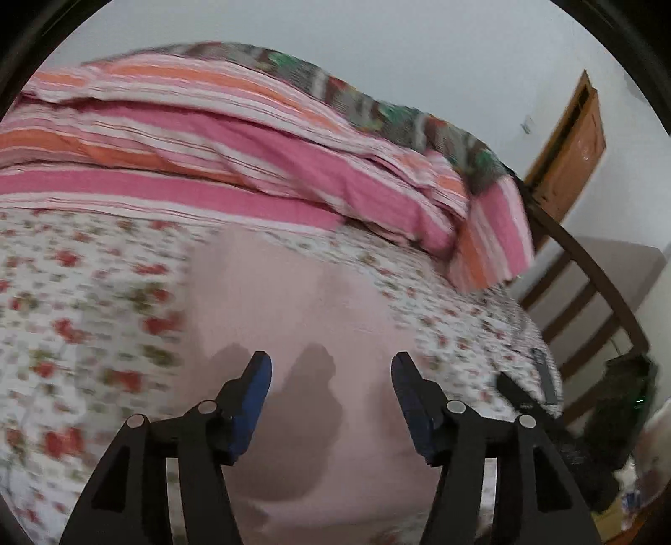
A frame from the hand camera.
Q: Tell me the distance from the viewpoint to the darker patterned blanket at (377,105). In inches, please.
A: 19.3 inches
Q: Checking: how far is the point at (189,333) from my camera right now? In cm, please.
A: 19.4 centimetres
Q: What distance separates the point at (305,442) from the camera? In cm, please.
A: 16.8 centimetres
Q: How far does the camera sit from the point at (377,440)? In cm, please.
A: 19.2 centimetres
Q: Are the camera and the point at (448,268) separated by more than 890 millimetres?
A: no
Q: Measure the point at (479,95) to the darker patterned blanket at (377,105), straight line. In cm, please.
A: 53.0 centimetres
